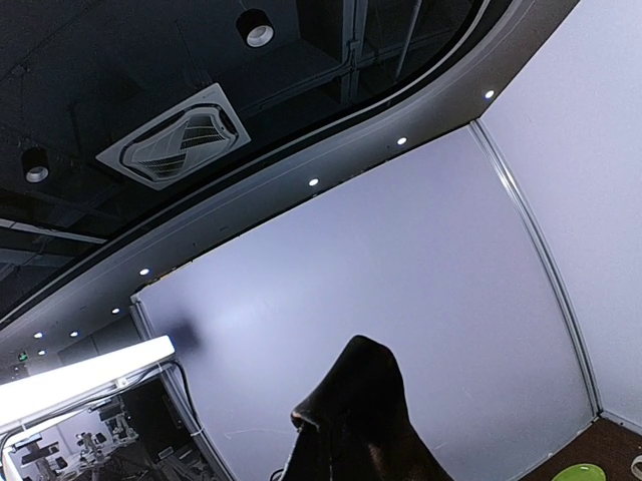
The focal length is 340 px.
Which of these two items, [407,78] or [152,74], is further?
[407,78]

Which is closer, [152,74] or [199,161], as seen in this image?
[152,74]

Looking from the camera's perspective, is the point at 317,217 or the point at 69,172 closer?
the point at 317,217

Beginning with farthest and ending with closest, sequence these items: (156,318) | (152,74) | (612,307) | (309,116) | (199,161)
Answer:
(309,116), (199,161), (152,74), (156,318), (612,307)

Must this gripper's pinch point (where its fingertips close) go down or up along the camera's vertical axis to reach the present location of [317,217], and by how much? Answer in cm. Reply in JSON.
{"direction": "up", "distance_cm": 10.3}

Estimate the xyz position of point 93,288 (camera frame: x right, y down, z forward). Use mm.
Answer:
(-2594, 556, 3167)

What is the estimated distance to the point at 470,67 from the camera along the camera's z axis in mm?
2520

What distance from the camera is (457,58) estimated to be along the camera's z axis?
2.516 meters

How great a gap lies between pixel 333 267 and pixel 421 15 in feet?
8.271

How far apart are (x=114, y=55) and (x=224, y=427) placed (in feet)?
7.400

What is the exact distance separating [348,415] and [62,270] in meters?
3.788

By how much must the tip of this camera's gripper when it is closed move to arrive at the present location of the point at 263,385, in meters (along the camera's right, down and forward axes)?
(-0.155, 0.304, 0.678)

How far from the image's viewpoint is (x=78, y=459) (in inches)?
91.06

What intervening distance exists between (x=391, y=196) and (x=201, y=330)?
576 millimetres

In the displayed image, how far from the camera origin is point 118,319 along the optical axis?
14.542 ft

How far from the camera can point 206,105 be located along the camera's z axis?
1.984 metres

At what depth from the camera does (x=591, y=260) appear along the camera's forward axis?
2.055ft

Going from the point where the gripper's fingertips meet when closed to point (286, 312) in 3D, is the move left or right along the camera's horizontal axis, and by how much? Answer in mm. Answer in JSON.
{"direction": "left", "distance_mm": 96}

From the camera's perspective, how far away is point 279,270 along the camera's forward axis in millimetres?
803

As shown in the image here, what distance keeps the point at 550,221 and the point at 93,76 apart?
8.561 feet

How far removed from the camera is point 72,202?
233.7 centimetres

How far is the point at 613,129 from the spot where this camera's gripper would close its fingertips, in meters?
0.661

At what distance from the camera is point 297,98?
297.2 cm

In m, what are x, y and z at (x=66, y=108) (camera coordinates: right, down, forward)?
(-1.876, -0.938, 1.839)

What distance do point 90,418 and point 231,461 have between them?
12.020 ft

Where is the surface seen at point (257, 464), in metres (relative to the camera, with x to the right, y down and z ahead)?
(-0.181, 0.594, 0.746)

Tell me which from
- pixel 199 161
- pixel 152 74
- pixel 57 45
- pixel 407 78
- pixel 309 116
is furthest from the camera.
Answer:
pixel 309 116
